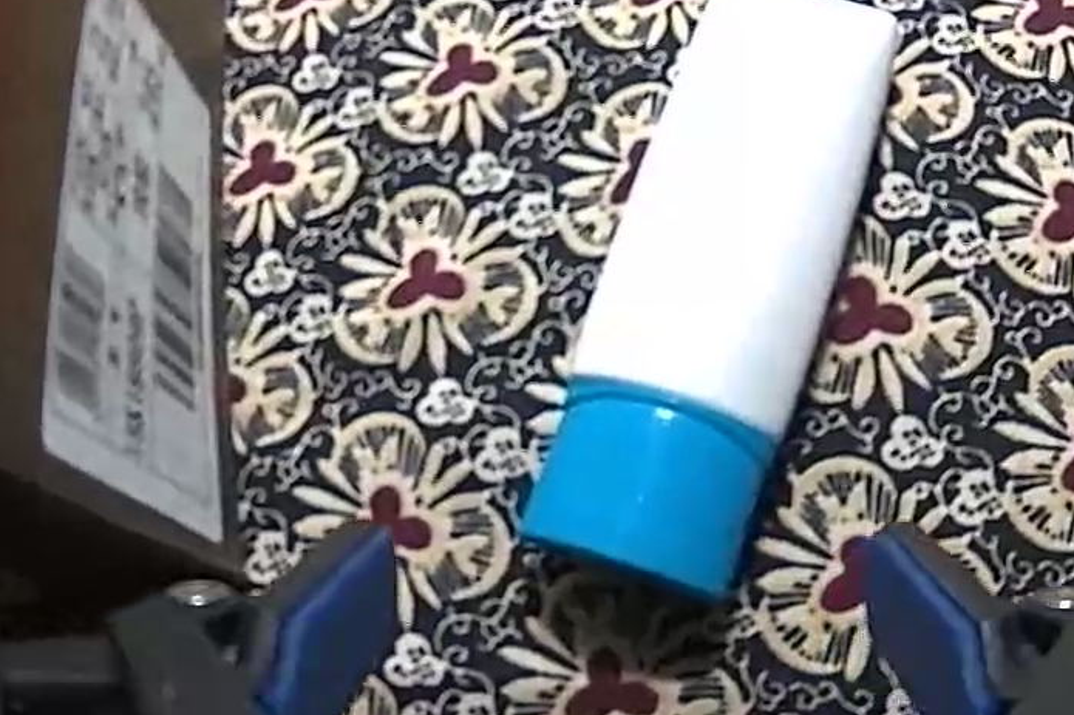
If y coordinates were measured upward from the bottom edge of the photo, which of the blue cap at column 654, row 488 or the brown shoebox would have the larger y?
the brown shoebox
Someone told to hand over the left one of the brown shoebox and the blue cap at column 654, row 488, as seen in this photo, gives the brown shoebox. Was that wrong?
no
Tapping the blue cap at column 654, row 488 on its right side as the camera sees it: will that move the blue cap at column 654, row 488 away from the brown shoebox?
no
